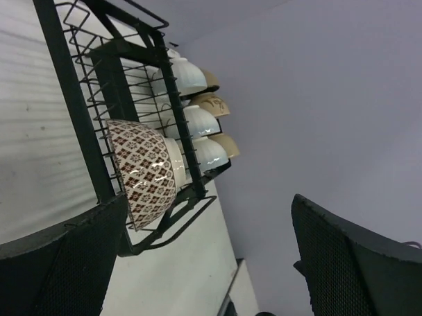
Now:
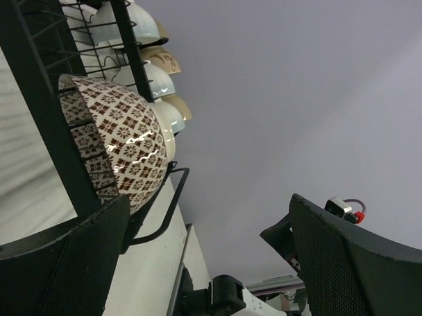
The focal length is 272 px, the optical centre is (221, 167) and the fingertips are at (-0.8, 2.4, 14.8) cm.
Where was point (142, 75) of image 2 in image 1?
[181, 116]
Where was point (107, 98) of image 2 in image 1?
[128, 134]
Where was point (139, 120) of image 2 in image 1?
[149, 149]
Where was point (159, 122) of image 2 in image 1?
[170, 152]
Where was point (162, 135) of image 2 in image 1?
[170, 162]
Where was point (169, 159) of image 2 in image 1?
[179, 182]
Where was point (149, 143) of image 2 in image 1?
[156, 167]
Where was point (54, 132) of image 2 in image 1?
[93, 160]
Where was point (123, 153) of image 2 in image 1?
[133, 173]
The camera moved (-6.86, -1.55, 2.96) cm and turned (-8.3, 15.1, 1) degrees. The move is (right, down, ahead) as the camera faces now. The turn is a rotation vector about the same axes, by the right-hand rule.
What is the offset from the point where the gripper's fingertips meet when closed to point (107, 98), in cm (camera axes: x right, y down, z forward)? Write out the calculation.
In image 1: (128, 134)
Lens distortion: small
Without the rotation = (128, 134) rotated by (8.3, -15.1, -1) degrees = (32, 88)
Parallax in x = 32 − 107 = -75 px
Pixels from centre = 32 − 221 = -189 px
Depth = (focal length × move right − pixels from centre × move ahead) ÷ parallax = (272 × (-6.86) − (-189) × 2.96) ÷ (-75) = (-1865.92 − (-559.44)) ÷ (-75) = -1306.48 ÷ (-75) = 17.4 cm
Right of the camera = (x − centre x) × depth ÷ focal length = (107 − 221) × 17.4 ÷ 272 = -7.3 cm
Down from the camera = (y − centre y) × depth ÷ focal length = (98 − 167) × 17.4 ÷ 272 = -4.4 cm
Offset = (right, down, depth) − fingertips = (-7.3, -4.4, 17.4) − (-0.8, 2.4, 14.8) = (-6.5, -6.8, 2.6) cm
Would closing now pinch that exact spot? no
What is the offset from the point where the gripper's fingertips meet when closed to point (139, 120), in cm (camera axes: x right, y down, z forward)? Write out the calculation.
In image 1: (149, 149)
Lens distortion: small
Without the rotation = (149, 149) rotated by (8.3, -15.1, -1) degrees = (61, 106)
Parallax in x = 61 − 139 = -78 px
Pixels from centre = 61 − 221 = -160 px
Depth = (focal length × move right − pixels from centre × move ahead) ÷ parallax = (272 × (-6.86) − (-160) × 2.96) ÷ (-78) = (-1865.92 − (-473.6)) ÷ (-78) = -1392.32 ÷ (-78) = 17.9 cm
Right of the camera = (x − centre x) × depth ÷ focal length = (139 − 221) × 17.9 ÷ 272 = -5.4 cm
Down from the camera = (y − centre y) × depth ÷ focal length = (120 − 167) × 17.9 ÷ 272 = -3.1 cm
Offset = (right, down, depth) − fingertips = (-5.4, -3.1, 17.9) − (-0.8, 2.4, 14.8) = (-4.6, -5.5, 3.1) cm
Would closing now pinch that exact spot? no
